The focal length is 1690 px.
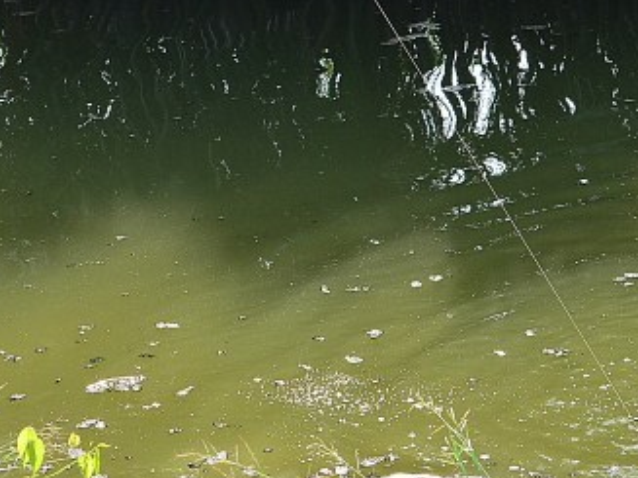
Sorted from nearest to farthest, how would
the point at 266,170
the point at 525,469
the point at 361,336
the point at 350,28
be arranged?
the point at 525,469
the point at 361,336
the point at 266,170
the point at 350,28

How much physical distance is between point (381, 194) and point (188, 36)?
7.63 feet

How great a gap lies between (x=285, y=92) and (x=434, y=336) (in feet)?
7.97

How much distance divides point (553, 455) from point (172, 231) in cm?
185

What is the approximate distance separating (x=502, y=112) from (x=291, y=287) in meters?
1.70

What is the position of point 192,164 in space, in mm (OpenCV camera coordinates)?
(-440, -258, 5880)

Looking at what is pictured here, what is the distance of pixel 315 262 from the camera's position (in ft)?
16.1

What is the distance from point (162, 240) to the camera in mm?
5155

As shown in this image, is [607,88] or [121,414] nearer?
[121,414]

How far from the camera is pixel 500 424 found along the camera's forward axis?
3.91 metres

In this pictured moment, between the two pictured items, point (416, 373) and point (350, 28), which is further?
point (350, 28)

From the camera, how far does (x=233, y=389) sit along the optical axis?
4.14 meters

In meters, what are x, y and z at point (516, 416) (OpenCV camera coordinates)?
(0.45, 0.41, 3.93)

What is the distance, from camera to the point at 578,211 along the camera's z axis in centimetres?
511

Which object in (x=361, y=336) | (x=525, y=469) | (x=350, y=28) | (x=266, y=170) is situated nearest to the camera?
(x=525, y=469)

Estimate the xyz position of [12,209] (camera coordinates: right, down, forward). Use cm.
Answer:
(-101, -10, 555)

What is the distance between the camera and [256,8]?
7.88m

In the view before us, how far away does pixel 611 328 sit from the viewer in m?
4.32

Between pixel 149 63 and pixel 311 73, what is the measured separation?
2.51 ft

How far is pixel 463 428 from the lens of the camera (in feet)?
12.3

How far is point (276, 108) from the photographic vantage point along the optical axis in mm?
6421

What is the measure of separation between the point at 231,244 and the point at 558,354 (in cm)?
124

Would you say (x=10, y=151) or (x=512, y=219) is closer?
(x=512, y=219)
